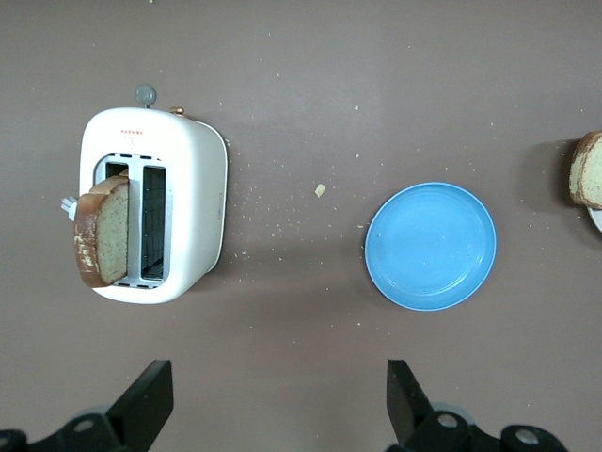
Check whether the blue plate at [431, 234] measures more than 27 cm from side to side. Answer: no
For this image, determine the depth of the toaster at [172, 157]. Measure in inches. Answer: 15.4 in
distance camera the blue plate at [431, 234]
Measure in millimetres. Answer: 561 mm
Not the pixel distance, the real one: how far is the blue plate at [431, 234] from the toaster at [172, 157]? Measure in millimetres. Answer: 387 mm
